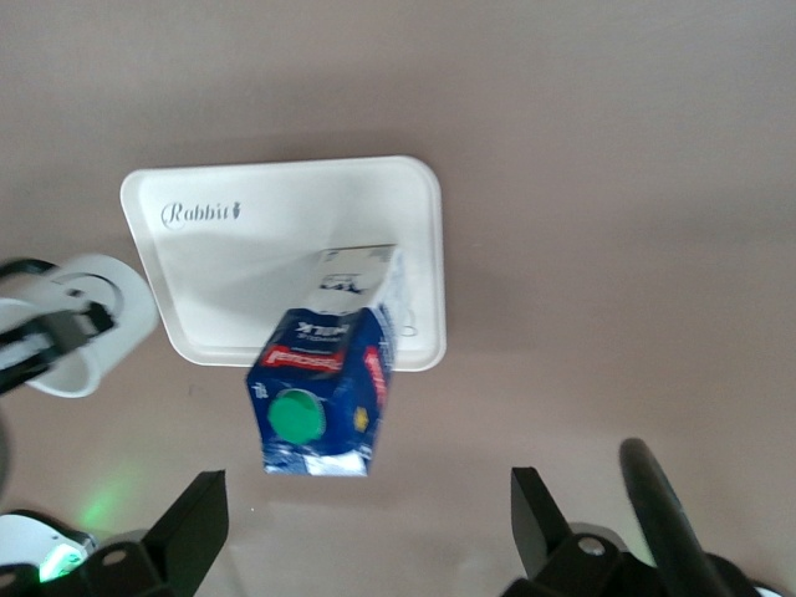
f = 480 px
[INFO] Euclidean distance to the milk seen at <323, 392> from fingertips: 0.120 m
